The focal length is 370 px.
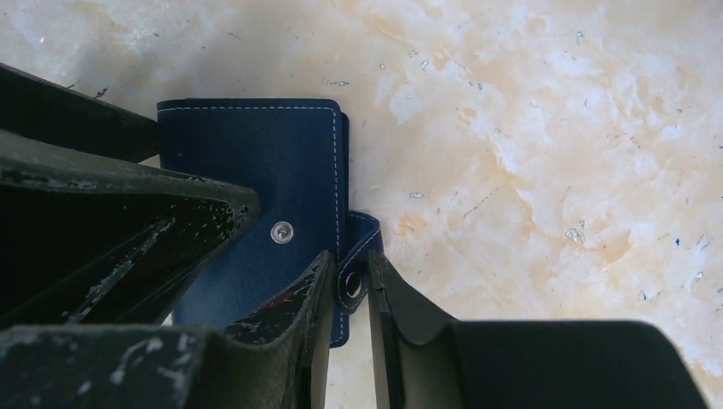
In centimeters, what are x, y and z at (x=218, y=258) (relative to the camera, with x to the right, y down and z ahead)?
(-5.6, 2.0, 14.3)

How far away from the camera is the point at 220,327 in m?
0.147

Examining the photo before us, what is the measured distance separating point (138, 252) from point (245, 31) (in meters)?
0.107

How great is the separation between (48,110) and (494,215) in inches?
7.05

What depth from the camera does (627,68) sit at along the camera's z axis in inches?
7.09

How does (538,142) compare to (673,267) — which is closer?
(538,142)

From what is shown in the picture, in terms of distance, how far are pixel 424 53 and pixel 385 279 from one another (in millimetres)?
107

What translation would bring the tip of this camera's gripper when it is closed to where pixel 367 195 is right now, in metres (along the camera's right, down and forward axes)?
(0.006, -0.026, 0.021)

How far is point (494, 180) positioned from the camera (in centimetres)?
17.8

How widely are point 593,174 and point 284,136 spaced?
15.4 centimetres

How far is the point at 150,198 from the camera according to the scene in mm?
86

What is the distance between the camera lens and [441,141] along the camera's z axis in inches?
6.74

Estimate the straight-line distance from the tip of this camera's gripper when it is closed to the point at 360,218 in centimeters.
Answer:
2.1

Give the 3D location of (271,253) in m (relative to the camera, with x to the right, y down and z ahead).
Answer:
(-0.036, 0.018, 0.145)

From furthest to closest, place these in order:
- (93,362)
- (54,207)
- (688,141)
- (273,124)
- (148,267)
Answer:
(688,141) → (273,124) → (148,267) → (54,207) → (93,362)

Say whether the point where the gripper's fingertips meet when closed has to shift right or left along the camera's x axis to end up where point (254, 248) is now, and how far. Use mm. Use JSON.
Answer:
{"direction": "left", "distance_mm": 38}

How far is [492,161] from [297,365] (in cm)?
13.8

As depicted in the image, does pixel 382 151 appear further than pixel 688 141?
No

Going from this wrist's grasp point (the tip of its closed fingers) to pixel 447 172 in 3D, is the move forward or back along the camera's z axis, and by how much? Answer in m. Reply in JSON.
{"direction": "forward", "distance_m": 0.025}

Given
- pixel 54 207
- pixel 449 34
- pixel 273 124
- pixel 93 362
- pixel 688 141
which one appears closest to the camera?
pixel 93 362

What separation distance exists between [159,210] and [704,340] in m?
0.285

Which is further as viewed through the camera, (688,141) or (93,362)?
(688,141)

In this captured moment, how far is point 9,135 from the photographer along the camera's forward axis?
0.062 metres

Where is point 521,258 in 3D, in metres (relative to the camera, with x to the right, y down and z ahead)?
(0.081, 0.026, 0.186)

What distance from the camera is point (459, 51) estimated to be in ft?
0.547

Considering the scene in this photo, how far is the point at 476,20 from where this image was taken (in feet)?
0.544

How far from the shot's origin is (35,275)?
0.072 meters
